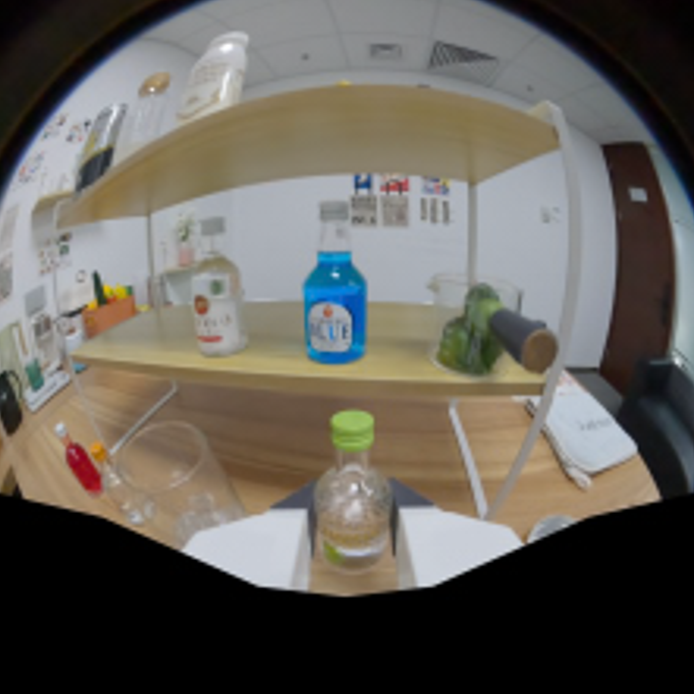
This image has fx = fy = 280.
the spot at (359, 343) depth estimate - 17 centimeters.
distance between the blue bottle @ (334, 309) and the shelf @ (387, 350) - 6 centimeters.
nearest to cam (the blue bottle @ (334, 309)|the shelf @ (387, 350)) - The blue bottle.
